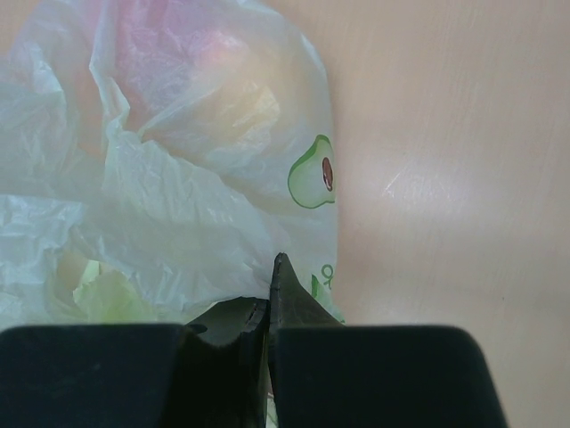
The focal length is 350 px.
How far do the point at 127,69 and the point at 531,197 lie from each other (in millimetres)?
318

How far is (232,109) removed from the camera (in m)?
0.256

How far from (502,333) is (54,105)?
1.254 ft

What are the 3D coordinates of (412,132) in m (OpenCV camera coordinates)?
(0.097, -0.065, 0.271)

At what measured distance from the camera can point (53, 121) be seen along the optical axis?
261 millimetres

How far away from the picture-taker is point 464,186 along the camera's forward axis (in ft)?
0.879

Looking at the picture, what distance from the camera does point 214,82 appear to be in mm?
256

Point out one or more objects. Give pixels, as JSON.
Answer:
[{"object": "film", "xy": [178, 179]}]

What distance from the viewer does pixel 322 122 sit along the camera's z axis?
0.846 feet

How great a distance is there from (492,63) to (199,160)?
9.05 inches

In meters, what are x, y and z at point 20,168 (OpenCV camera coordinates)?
(-0.197, -0.036, 0.257)

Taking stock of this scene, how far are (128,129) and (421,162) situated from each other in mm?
222

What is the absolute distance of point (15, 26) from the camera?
0.973 feet

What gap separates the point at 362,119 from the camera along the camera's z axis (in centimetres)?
27.4

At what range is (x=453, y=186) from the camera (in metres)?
0.269
